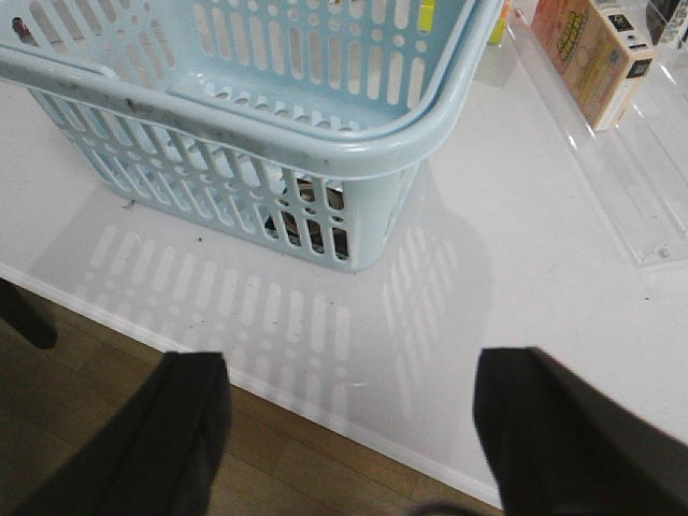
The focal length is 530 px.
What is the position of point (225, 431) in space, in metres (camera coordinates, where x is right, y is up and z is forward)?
(-0.023, -0.037, 0.105)

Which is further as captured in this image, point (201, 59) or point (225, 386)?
point (201, 59)

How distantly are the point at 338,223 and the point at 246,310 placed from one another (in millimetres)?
115

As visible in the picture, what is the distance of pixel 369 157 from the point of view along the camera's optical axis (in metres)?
0.253

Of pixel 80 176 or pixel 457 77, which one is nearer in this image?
pixel 457 77

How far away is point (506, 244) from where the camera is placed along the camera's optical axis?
0.438 m

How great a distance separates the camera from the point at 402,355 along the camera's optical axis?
1.282 ft

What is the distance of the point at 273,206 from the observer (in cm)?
36.3

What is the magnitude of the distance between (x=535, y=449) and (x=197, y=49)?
52.1 cm

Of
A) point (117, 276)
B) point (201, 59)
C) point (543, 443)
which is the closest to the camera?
point (543, 443)

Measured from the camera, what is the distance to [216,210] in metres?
0.409

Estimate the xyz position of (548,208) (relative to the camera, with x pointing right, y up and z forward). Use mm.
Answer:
(178, 32, 456)

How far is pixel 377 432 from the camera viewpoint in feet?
1.191

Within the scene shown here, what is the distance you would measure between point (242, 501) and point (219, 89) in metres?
0.817

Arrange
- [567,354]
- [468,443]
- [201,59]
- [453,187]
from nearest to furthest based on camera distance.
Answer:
[468,443], [567,354], [453,187], [201,59]

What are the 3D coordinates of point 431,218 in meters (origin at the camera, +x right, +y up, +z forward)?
(0.078, 0.023, 0.453)

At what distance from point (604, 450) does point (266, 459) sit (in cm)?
108.3

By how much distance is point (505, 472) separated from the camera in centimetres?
9.4

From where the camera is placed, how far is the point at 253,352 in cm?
39.5

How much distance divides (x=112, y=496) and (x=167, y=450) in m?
0.010

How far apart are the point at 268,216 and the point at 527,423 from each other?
341 millimetres

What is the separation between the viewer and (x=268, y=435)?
3.574ft

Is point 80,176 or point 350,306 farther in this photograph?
point 80,176
